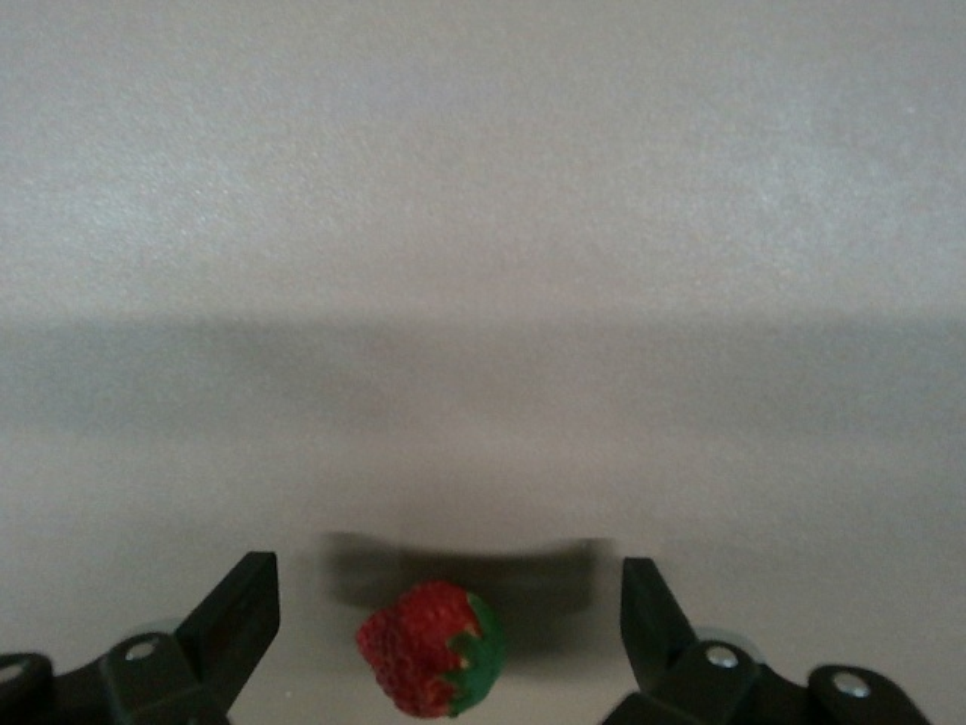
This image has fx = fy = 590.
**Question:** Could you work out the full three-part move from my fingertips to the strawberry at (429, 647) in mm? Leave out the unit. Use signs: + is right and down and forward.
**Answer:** (-4, +2, -26)

